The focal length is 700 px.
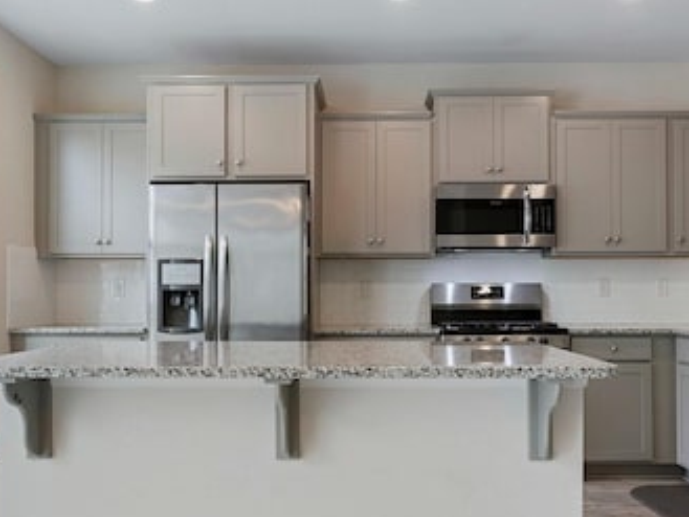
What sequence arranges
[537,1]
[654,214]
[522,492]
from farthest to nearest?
[654,214], [537,1], [522,492]

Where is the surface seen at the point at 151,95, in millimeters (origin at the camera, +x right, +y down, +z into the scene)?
(-1168, -989, 4280)

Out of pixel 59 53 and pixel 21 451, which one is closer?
pixel 21 451

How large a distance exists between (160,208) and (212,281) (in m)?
0.55

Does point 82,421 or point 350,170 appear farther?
point 350,170

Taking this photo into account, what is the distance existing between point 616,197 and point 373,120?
164 centimetres

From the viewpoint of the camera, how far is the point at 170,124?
14.0 feet

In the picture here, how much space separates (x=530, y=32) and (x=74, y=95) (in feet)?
9.99

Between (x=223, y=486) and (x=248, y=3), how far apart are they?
2624 mm

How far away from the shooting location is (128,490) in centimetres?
214

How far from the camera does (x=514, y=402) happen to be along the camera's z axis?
6.91 feet

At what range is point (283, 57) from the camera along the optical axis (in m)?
4.61

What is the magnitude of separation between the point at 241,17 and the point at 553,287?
8.70 feet

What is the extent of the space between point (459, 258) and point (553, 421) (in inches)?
105

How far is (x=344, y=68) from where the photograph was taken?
4779mm

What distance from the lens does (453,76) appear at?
4.76 meters

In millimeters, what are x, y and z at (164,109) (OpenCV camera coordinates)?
(-1089, -898, 4265)

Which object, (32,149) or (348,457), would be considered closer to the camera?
(348,457)

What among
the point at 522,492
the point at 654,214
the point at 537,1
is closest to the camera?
the point at 522,492

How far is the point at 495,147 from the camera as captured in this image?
14.6 feet

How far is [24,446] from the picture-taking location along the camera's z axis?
84.2 inches

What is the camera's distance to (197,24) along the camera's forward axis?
4.05 m

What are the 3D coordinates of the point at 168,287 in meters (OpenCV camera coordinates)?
(-1.03, 0.17, 4.09)
